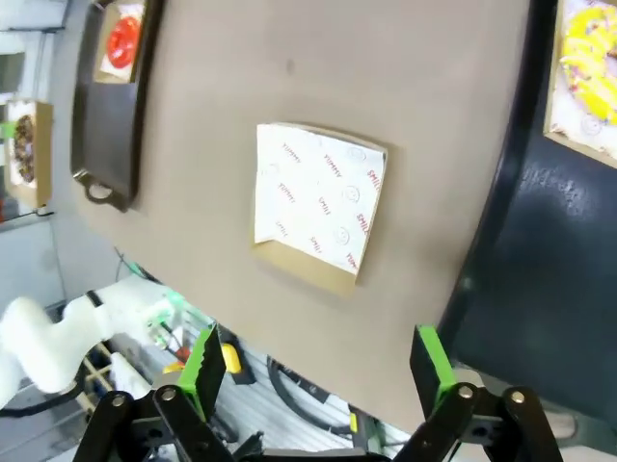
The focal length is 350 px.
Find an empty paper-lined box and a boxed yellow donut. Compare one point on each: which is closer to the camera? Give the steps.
Empty paper-lined box: pixel (318, 202), depth ~ 34.3 cm
Boxed yellow donut: pixel (588, 58), depth ~ 16.3 cm
Comparison: 16.3 < 34.3
Closer to the camera: boxed yellow donut
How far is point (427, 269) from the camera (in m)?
0.31
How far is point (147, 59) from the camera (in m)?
0.43
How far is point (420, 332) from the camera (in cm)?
12.5
